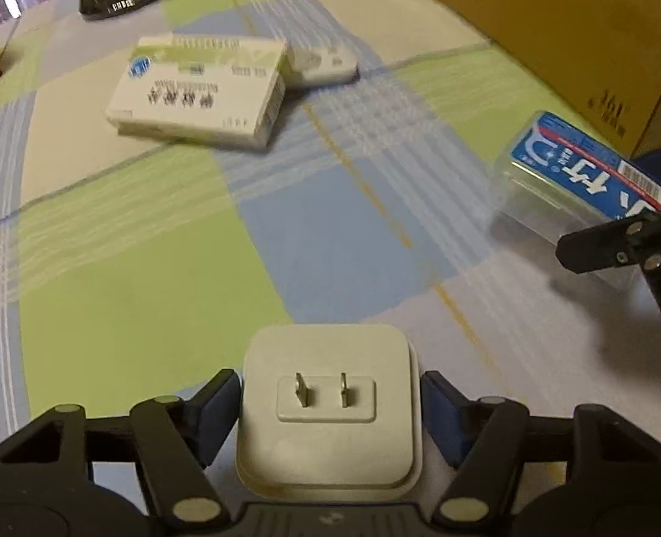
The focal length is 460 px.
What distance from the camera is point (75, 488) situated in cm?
5.9

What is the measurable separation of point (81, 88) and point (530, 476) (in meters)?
0.425

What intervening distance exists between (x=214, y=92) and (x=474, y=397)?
22.7cm

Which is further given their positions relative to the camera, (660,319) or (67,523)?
(660,319)

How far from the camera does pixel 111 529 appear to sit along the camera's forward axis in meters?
0.052

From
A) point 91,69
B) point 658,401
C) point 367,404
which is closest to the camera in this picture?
point 367,404

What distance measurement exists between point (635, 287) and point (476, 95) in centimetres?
17.2

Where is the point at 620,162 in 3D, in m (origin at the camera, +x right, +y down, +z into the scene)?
(0.137, -0.050, 0.181)

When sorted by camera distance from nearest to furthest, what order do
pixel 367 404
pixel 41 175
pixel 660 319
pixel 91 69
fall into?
1. pixel 367 404
2. pixel 660 319
3. pixel 41 175
4. pixel 91 69

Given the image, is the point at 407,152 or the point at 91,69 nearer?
the point at 407,152

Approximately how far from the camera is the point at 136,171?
0.897 ft

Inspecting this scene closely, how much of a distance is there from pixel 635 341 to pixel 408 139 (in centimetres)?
17.8

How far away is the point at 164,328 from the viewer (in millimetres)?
213

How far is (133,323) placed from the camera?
0.214 m

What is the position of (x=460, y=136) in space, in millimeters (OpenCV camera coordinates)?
(82, -84, 274)

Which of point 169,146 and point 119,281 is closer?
point 119,281

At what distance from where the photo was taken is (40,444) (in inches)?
2.98

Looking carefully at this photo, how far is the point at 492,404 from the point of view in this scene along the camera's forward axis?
4.14 inches

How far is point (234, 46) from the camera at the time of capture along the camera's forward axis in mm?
271

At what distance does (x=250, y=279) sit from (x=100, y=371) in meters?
0.090

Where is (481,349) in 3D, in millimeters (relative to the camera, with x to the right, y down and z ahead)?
(68, 36, 197)

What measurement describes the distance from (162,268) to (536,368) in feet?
0.634

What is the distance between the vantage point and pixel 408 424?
0.427ft
